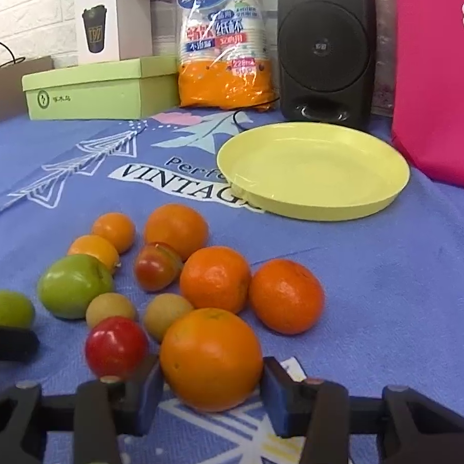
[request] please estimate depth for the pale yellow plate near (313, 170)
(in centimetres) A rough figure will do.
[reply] 36 centimetres
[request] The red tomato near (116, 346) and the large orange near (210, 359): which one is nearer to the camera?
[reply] the large orange
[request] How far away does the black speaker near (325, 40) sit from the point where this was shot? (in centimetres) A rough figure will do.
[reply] 39 centimetres
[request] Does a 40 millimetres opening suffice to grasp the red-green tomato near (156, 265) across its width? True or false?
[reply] true
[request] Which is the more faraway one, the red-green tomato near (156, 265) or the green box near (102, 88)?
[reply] the green box
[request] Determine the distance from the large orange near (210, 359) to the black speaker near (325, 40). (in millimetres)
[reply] 429 millimetres
